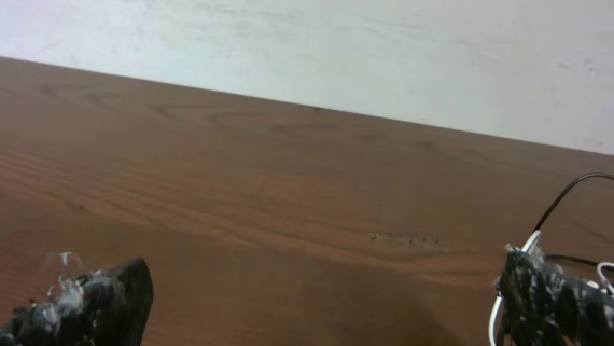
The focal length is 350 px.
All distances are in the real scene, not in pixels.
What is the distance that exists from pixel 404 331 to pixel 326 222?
132 mm

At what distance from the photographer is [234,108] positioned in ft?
1.876

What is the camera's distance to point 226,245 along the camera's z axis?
1.074 ft

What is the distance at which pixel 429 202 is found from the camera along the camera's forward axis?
410 millimetres

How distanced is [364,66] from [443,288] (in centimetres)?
36.3

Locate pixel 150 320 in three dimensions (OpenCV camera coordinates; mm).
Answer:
(-114, 108, 259)

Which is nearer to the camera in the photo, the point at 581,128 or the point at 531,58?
the point at 531,58

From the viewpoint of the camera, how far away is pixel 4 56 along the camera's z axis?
66.7cm

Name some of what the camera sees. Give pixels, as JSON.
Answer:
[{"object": "black cable", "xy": [590, 175]}, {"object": "white cable", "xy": [490, 326]}]

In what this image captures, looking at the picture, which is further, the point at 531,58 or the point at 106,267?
the point at 531,58

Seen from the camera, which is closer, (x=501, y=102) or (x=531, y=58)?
(x=531, y=58)

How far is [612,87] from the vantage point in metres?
0.498

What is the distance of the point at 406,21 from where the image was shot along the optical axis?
1.651 feet

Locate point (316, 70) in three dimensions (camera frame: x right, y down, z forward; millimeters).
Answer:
(15, -166, 565)

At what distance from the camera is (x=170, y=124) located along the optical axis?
0.508 m

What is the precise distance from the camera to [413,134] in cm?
55.5

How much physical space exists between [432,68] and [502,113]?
0.137 metres

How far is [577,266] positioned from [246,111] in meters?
0.476
